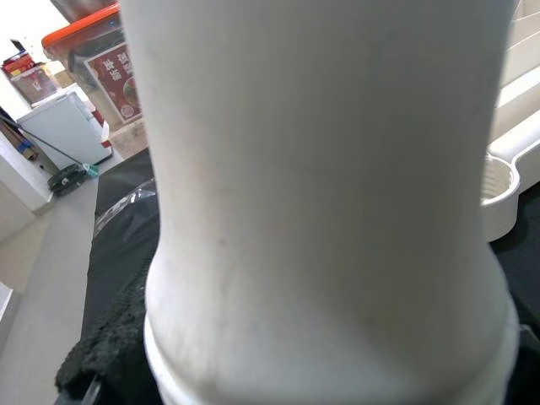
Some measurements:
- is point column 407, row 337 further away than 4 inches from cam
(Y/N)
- N
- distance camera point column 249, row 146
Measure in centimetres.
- 6.8 centimetres
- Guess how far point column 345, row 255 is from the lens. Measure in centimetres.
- 6.7 centimetres
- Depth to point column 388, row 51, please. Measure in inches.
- 2.7 inches
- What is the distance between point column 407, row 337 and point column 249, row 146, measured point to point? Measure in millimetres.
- 46 millimetres
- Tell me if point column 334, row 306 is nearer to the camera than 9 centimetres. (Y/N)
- Y
